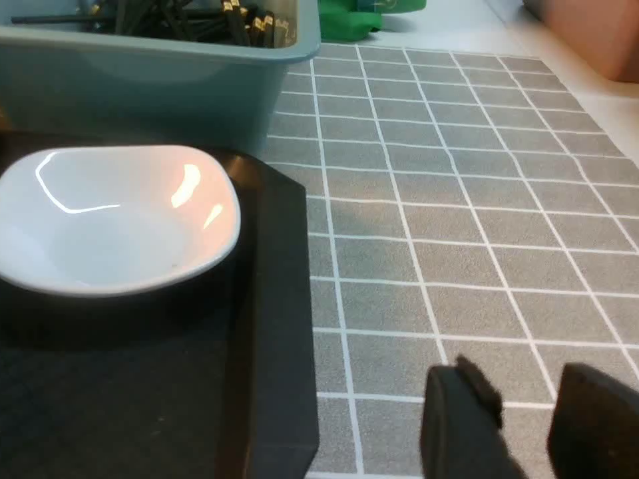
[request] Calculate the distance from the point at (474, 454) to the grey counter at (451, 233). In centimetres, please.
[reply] 31.5 centimetres
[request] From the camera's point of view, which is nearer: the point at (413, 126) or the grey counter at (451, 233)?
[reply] I'd say the grey counter at (451, 233).
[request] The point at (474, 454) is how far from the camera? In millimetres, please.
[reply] The camera is 83 millimetres from the point at (474, 454).
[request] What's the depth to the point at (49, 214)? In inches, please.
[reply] About 12.9 inches from the camera.
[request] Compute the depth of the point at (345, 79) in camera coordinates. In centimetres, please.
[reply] It's roughly 56.5 centimetres from the lens.
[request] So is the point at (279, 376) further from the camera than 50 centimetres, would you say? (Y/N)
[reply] N
